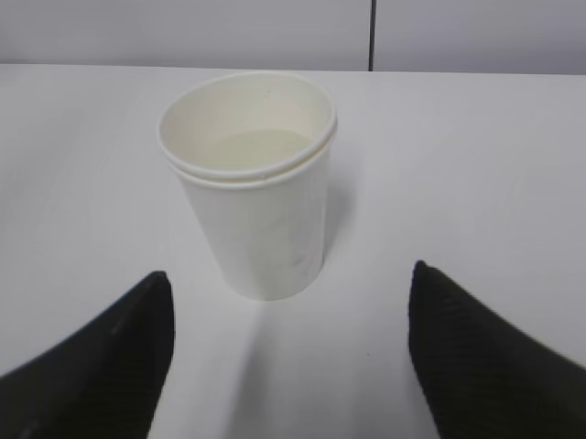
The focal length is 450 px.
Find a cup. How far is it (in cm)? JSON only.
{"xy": [244, 139], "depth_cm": 20.4}
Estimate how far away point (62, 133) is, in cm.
34.8
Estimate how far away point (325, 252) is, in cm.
24.0
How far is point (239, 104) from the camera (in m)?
0.201
